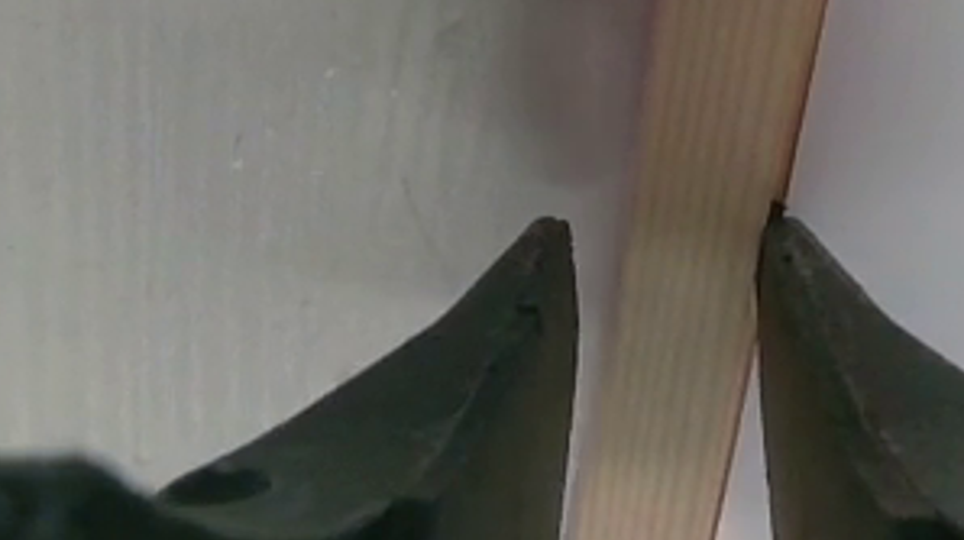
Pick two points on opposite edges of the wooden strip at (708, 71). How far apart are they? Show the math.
Actual span ≈ 1.8 cm
Edges: (655, 61), (804, 91)
Span in pixels = √((804 − 655)² + (91 − 61)²) = 152 px
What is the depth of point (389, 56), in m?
0.153
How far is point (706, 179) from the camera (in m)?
0.152
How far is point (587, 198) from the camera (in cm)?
15.9
